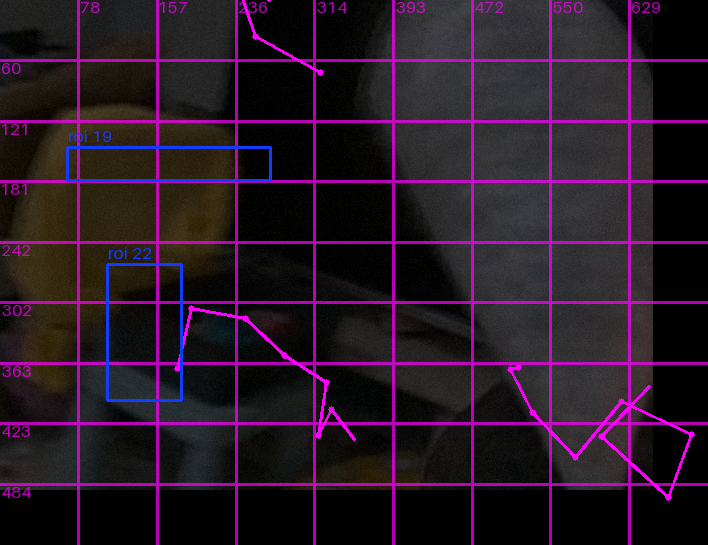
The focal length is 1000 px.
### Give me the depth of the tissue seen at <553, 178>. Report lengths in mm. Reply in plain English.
Maybe 75 mm.

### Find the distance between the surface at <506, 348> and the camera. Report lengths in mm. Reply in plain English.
About 73 mm from the camera.

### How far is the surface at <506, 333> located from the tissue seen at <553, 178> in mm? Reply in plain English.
About 12 mm.

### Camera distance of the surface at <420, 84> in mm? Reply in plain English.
It's about 84 mm away.

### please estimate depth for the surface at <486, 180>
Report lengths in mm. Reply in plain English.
I'd say 78 mm.

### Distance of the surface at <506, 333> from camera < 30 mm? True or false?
False.

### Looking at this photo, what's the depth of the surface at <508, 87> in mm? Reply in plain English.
I'd estimate 80 mm.

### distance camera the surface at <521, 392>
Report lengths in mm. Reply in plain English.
Approximately 71 mm.

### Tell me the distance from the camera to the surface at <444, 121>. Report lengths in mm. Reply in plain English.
Somewhere near 82 mm.

